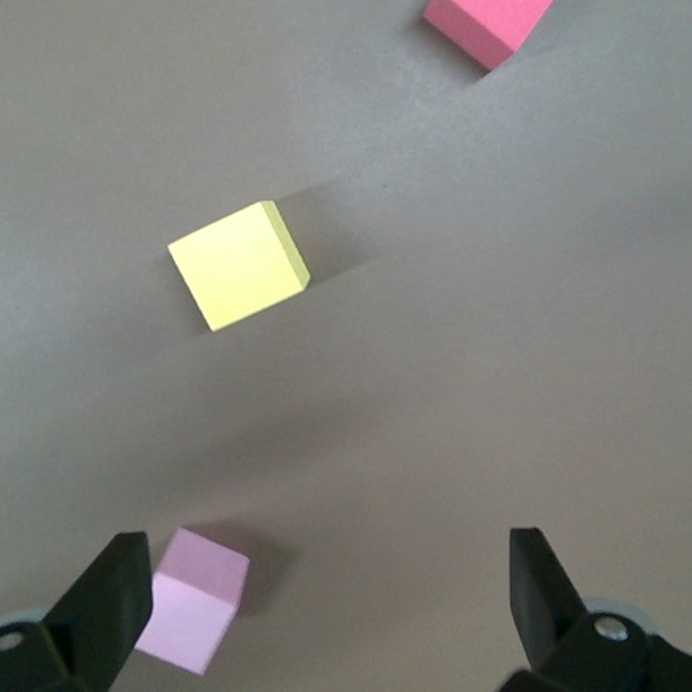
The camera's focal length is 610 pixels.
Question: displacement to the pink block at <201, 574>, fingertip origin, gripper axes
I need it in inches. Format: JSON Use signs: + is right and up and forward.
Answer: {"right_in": -4.2, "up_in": -6.0, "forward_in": 9.9}

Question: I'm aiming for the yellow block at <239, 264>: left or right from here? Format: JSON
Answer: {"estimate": "left"}

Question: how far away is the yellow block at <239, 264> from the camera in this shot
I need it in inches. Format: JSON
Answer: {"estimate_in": 14.4}

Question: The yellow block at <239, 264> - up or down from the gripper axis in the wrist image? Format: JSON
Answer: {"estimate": "up"}

